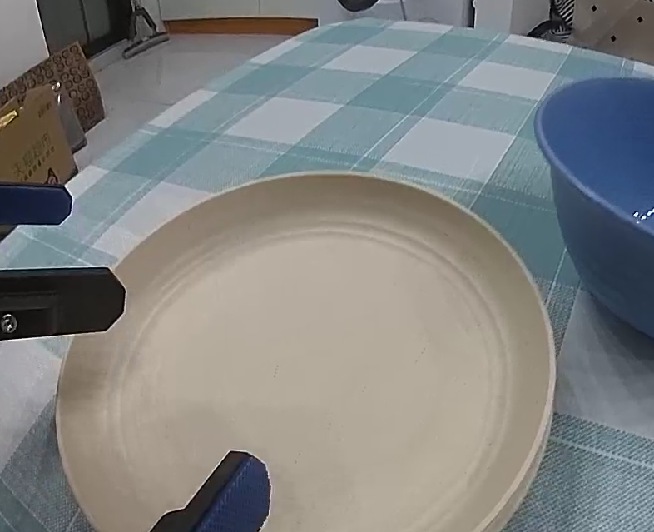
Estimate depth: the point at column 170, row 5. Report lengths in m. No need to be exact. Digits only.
2.4
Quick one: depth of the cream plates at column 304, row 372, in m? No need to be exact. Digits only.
0.2
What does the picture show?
A robot gripper is over a round cream plate on a teal and white checked tablecloth, with a blue bowl to the right.
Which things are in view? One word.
Tableware
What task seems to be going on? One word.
Grasping
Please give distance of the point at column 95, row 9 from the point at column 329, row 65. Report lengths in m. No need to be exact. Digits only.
2.4
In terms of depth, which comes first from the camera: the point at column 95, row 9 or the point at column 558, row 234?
point at column 558, row 234
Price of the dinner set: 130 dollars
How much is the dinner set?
The dinner set costs 130 dollars.
